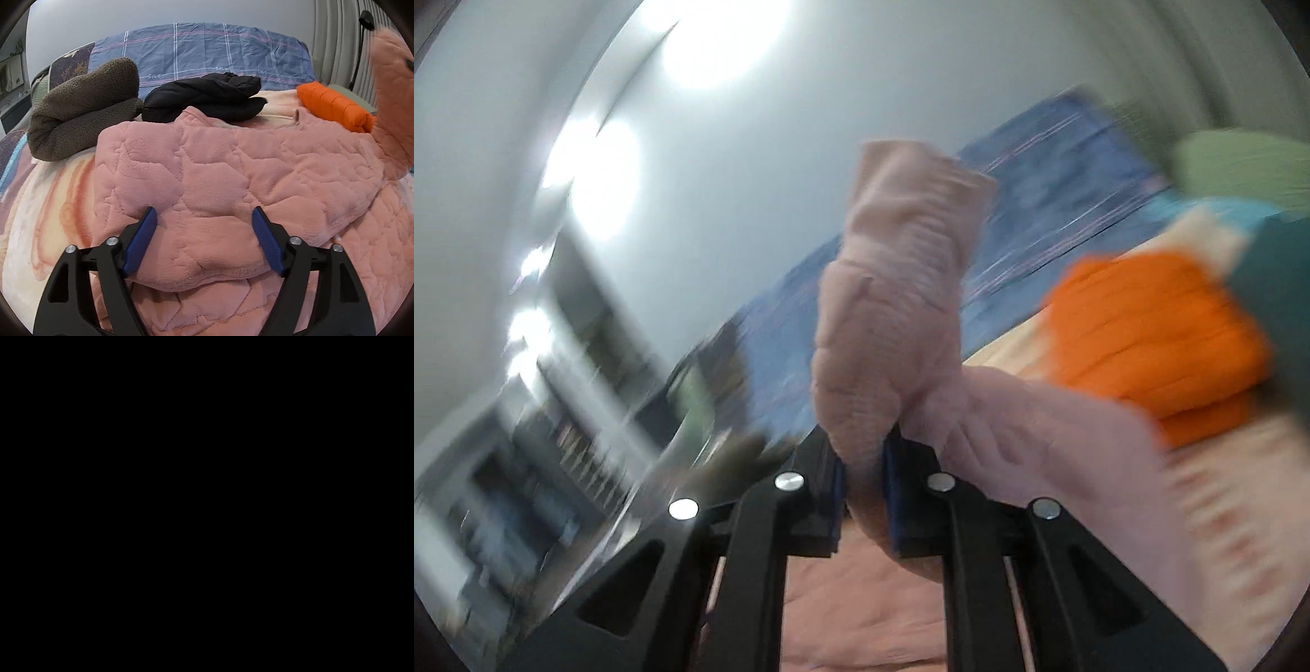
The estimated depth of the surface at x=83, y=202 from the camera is 139 millimetres.
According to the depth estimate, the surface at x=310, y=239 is 87 millimetres from the camera.
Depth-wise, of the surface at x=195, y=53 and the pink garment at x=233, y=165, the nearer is the pink garment at x=233, y=165.
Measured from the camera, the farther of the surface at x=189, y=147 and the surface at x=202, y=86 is the surface at x=202, y=86.
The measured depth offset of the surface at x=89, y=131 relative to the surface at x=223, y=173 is 93 millimetres.
